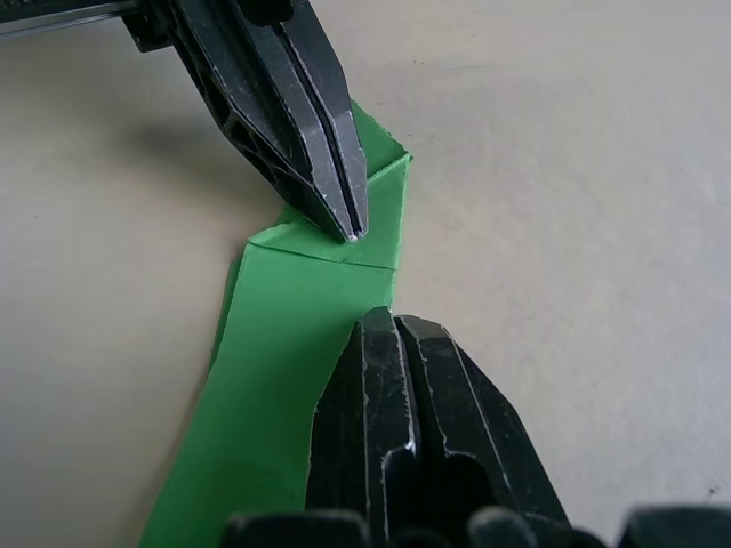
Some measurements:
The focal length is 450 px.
### Is the camera closer to pixel (398, 277) than to pixel (385, 139)?
yep

### Which of these two is further from the camera: pixel (442, 241), pixel (197, 38)?
pixel (442, 241)

### Estimate depth: pixel (559, 335). In centimeters, please.
11.2 cm

### I want to know how far pixel (152, 215) is from the camera. In centimeters, please.
12.0 cm

